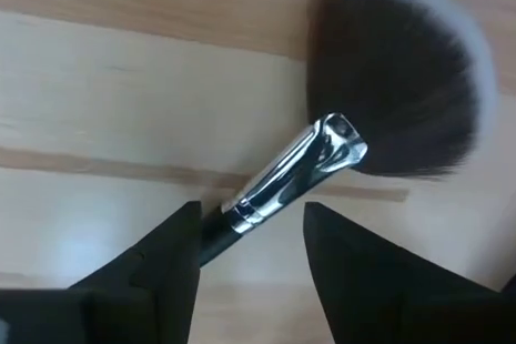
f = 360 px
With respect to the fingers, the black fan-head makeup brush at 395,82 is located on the right.
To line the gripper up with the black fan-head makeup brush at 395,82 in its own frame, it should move 4.0 centimeters right and 3.8 centimeters up.
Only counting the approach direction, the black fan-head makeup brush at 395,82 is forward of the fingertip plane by 0.7 centimeters.
